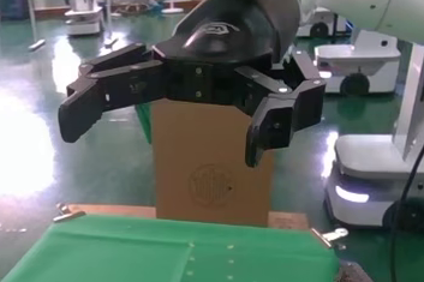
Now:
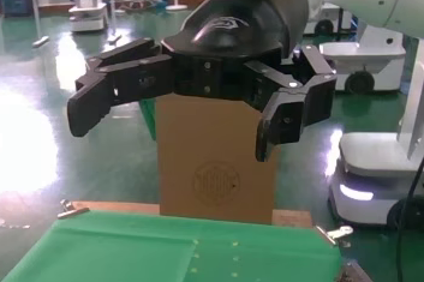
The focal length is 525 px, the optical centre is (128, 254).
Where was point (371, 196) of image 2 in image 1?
[367, 198]
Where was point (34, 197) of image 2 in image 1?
[30, 200]
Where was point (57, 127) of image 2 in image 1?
[53, 131]
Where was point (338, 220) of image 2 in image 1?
[334, 222]
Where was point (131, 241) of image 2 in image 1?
[127, 245]
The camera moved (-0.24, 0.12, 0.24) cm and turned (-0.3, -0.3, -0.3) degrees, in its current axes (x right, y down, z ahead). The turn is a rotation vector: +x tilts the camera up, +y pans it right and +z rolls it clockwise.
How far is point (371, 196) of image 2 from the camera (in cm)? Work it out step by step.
Same point in image 1: (367, 198)
Lens distortion: small
With the camera's turn undone = (367, 198) rotated by (0.3, 0.3, 0.3) degrees = (371, 196)
Shift in x = 371 − 371 = 0 px, too small to triangulate
Depth ≈ 221.6 cm
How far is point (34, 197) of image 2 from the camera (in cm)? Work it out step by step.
Same point in image 1: (30, 200)
Lens distortion: small
With the camera's turn undone = (30, 200) rotated by (0.3, 0.3, 0.3) degrees = (33, 197)
Shift in x = 33 − 34 = -1 px, too small to triangulate
Depth ≈ 279.1 cm
